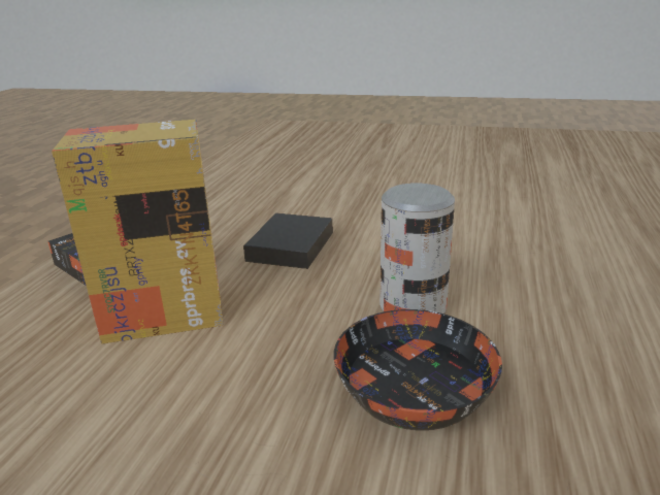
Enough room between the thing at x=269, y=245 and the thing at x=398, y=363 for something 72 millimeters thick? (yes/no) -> Yes
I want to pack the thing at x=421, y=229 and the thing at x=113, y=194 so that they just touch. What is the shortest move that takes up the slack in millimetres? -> 156 millimeters
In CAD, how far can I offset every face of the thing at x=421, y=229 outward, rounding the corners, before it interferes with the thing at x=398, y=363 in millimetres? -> 18 millimeters
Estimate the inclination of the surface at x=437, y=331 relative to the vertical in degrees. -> 26 deg
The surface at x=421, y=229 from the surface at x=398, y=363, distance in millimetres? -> 116 millimeters
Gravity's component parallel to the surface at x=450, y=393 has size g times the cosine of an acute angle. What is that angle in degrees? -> 90 deg
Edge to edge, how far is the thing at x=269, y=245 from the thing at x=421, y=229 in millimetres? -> 106 millimeters
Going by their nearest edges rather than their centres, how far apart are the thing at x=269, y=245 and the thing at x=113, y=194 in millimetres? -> 67 millimeters
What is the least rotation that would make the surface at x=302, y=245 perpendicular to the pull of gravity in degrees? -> 1 deg
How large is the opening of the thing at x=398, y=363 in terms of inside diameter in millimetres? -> 126 millimeters
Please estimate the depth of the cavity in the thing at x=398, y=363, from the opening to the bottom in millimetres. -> 24 millimeters
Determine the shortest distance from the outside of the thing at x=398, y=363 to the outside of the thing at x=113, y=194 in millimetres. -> 130 millimeters
